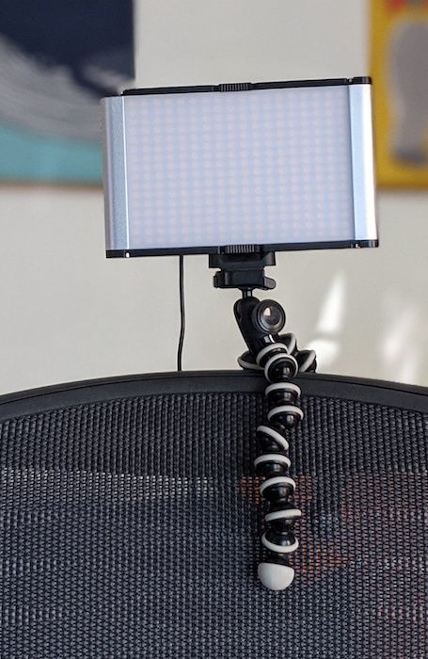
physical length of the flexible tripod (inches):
7
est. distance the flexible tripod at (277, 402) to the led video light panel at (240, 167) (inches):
5
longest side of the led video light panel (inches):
6
